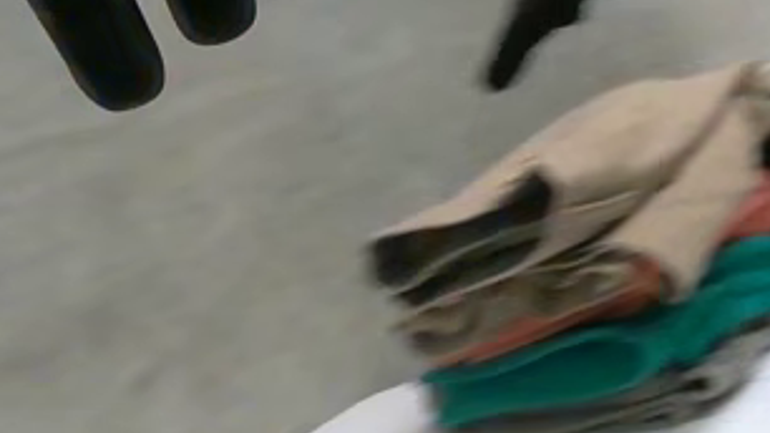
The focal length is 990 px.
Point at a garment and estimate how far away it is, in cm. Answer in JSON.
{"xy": [585, 174], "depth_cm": 50.1}
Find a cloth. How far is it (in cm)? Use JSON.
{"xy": [758, 278], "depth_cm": 61.4}
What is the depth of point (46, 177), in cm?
73.2
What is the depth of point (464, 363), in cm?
64.3
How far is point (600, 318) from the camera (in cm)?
55.9
